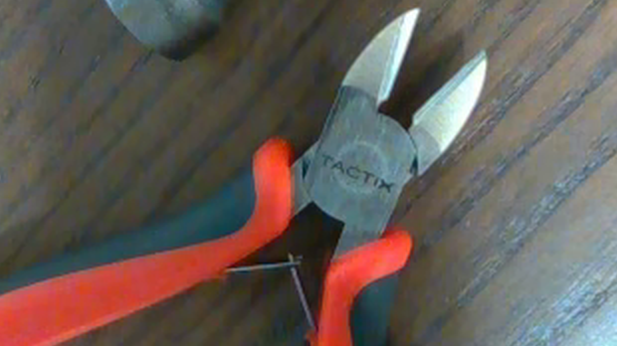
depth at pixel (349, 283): 8.7 centimeters
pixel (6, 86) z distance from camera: 10.0 centimeters
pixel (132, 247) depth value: 9.5 centimeters
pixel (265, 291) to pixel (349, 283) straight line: 1.7 centimeters
